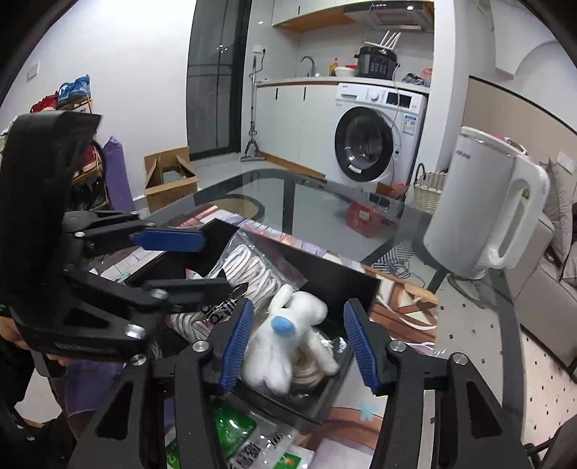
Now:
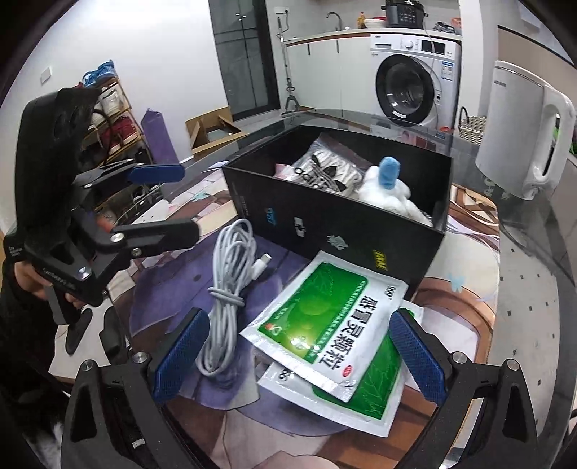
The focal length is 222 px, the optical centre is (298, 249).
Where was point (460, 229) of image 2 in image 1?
hidden
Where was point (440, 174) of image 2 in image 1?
[362, 294]
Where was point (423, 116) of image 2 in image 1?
[379, 172]
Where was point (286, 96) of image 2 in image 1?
[247, 140]
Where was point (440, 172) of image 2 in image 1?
[362, 292]
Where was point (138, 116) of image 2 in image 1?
[100, 143]
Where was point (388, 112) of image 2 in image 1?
[344, 166]
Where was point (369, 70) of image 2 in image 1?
[331, 121]
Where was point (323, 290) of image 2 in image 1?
hidden
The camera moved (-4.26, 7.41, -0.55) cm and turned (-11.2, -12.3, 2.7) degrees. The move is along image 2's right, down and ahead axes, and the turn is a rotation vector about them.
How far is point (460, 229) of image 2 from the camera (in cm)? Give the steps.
Same point in image 1: hidden, so can't triangulate
Depth: about 19.5 cm
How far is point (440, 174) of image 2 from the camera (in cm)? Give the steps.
Same point in image 1: (362, 294)
Lens distortion: too large to triangulate
Depth: about 17.4 cm
